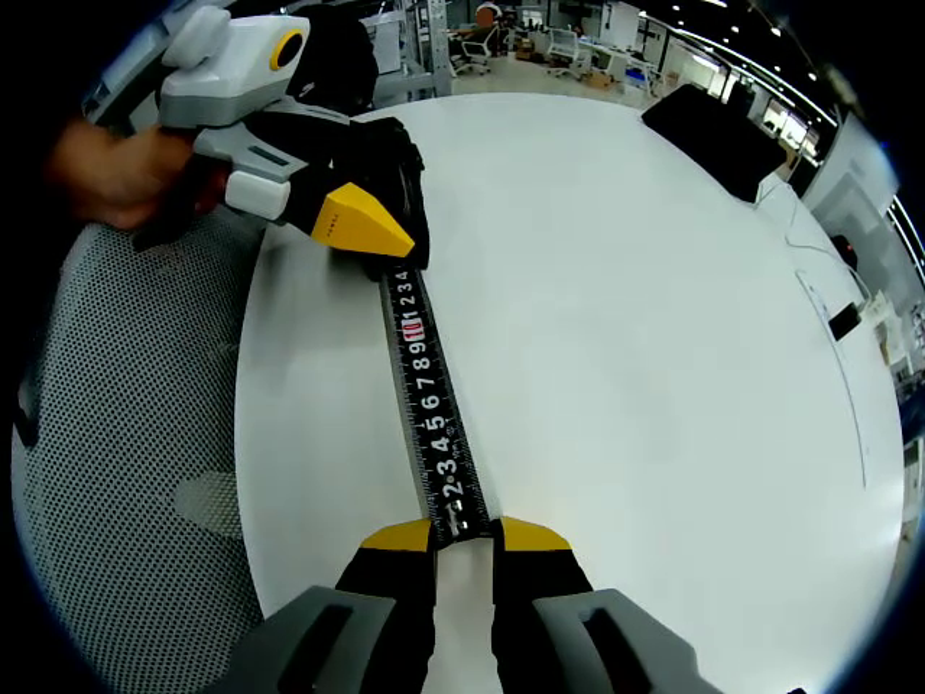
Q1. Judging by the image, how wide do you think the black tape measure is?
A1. The width across the black tape measure works out to 23 millimetres.

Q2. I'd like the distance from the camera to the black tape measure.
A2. The z-distance from the camera to the black tape measure is 120 millimetres.

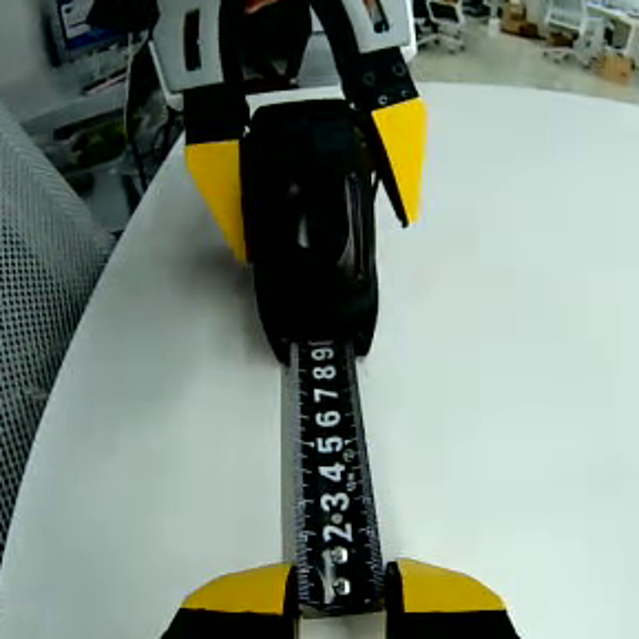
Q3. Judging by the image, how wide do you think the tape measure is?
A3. The width across the tape measure works out to 23 millimetres.

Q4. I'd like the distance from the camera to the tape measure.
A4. The z-distance from the camera to the tape measure is 129 millimetres.

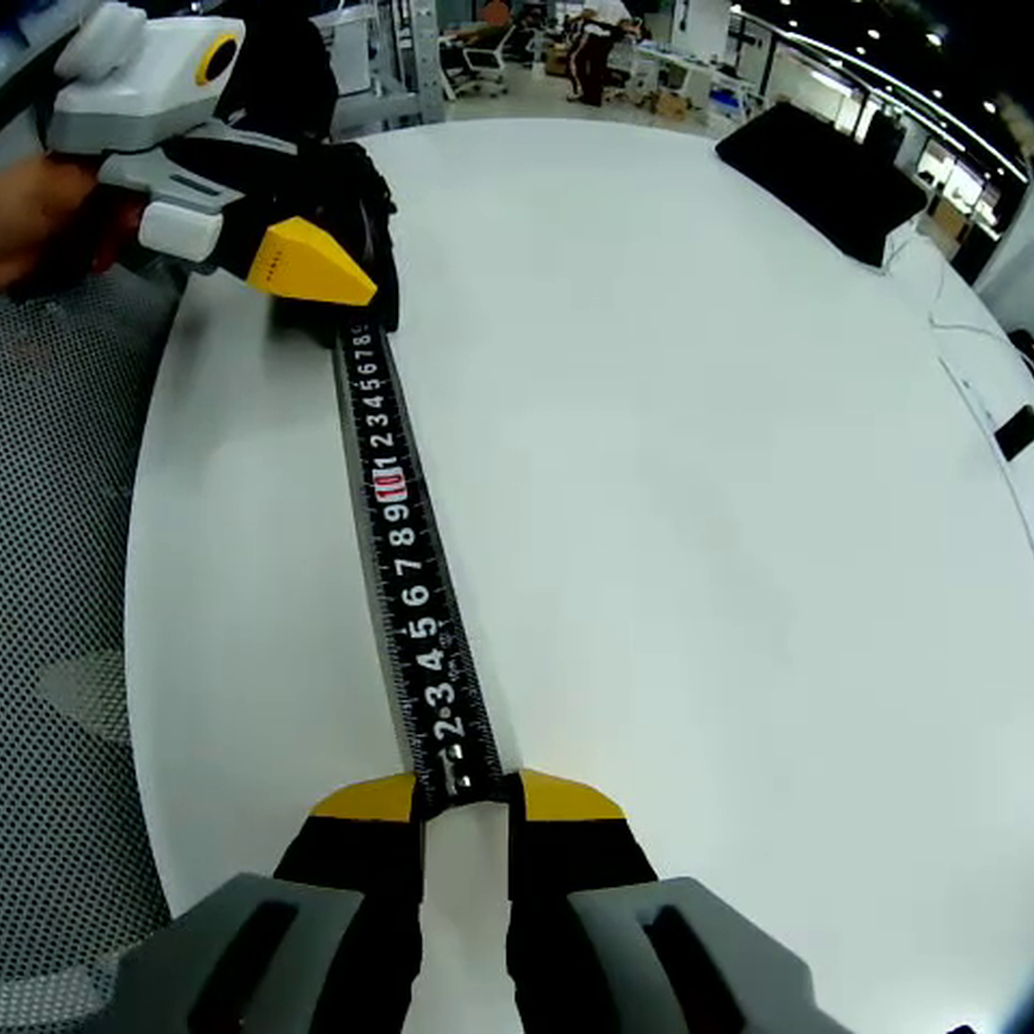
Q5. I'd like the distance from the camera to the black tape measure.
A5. The z-distance from the camera to the black tape measure is 120 millimetres.

